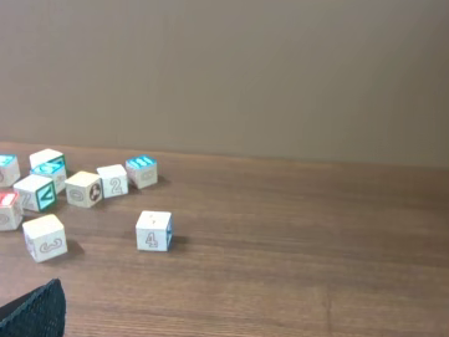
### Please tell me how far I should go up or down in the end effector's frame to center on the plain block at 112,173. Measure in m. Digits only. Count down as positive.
0.15

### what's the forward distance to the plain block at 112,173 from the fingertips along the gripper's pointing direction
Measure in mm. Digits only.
371

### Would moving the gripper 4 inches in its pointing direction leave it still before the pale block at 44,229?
Yes.

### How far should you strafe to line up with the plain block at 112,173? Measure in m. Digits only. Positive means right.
-0.18

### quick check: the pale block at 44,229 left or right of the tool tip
left

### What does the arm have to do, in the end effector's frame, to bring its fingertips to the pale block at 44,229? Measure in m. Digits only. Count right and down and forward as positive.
[-0.21, 0.15, 0.25]

